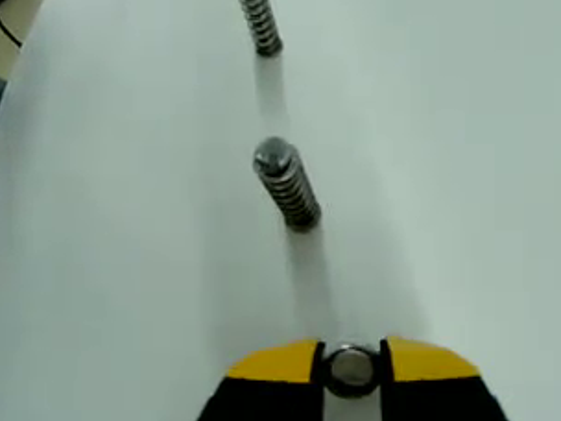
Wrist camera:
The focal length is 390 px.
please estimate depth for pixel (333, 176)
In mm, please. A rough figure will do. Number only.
177
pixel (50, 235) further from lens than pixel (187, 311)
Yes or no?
Yes
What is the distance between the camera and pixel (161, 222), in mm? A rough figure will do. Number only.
188
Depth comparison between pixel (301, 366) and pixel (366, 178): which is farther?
pixel (366, 178)
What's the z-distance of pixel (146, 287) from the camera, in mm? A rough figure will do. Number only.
177
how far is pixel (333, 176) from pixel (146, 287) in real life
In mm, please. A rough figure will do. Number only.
104
